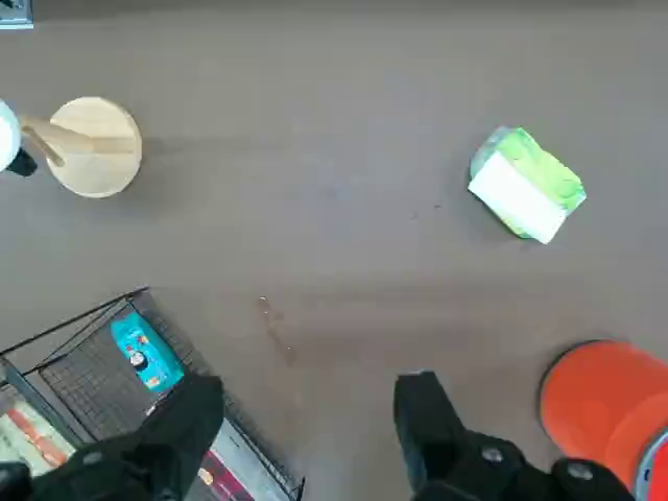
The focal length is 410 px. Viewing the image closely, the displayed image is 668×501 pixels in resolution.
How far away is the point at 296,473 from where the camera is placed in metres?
0.642

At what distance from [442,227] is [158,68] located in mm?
484

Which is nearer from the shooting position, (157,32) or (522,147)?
(522,147)

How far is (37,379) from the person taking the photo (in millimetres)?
650

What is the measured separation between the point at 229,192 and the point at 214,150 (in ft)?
0.216

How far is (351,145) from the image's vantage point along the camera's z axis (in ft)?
1.940

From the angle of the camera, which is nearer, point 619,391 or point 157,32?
point 619,391

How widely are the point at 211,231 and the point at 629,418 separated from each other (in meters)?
0.580

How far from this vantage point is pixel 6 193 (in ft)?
2.068

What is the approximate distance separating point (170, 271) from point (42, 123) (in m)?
0.253

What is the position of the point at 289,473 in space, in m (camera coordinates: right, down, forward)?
(-0.076, 0.348, 0.639)

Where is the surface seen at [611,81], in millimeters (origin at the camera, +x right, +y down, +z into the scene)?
(385, -243, 562)

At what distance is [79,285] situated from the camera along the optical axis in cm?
63.7

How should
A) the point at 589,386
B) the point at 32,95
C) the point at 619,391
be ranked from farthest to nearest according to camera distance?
the point at 32,95 > the point at 589,386 > the point at 619,391

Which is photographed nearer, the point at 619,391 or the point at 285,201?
the point at 619,391

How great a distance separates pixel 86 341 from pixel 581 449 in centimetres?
72.4

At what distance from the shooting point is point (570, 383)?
1.773 feet

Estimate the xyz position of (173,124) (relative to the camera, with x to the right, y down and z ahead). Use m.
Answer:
(-0.246, -0.196, 0.605)

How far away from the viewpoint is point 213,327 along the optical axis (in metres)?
0.629

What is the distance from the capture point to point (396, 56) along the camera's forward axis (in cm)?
57.6

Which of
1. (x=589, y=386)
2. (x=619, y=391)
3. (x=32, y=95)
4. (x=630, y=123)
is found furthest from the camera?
(x=32, y=95)

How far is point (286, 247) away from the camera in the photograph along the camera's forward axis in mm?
611

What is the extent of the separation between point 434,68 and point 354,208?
0.230 m
